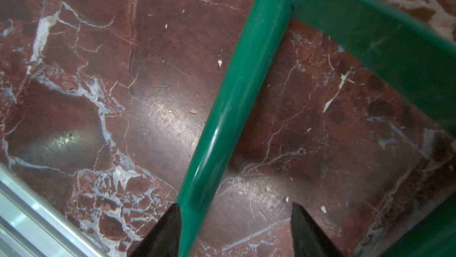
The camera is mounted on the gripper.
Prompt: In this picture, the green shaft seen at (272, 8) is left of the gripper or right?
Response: Right, that's it.

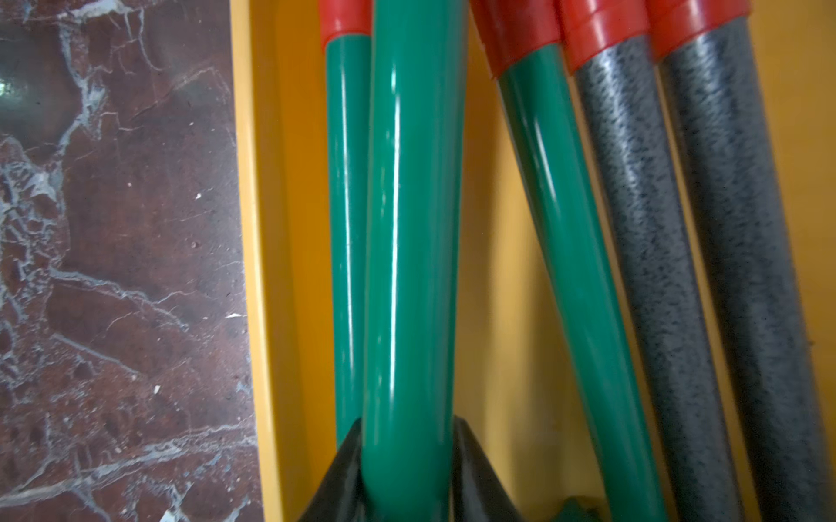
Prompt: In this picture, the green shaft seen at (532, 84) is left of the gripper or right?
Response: Right, that's it.

